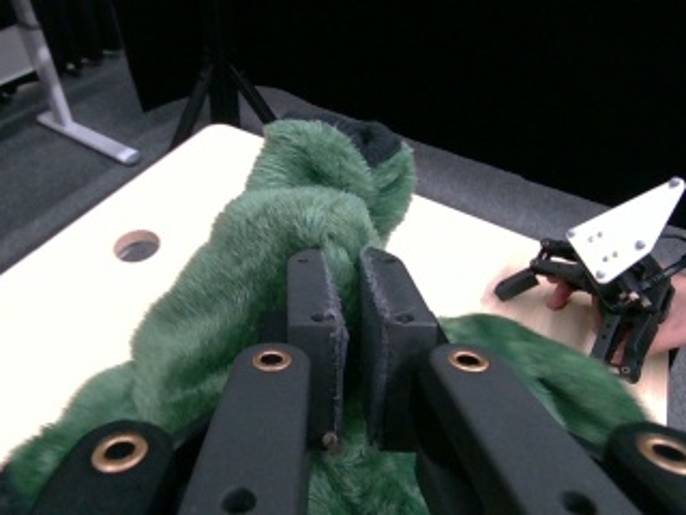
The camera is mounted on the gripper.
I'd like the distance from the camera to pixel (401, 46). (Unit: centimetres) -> 135.6 cm.
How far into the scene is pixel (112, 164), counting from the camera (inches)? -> 63.1 in.
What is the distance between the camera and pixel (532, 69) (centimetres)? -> 121.5 cm.
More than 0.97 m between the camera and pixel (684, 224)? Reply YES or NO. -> YES.
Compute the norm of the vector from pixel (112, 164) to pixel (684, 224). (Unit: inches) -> 68.8 in.
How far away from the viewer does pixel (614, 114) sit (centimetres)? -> 118.3 cm.
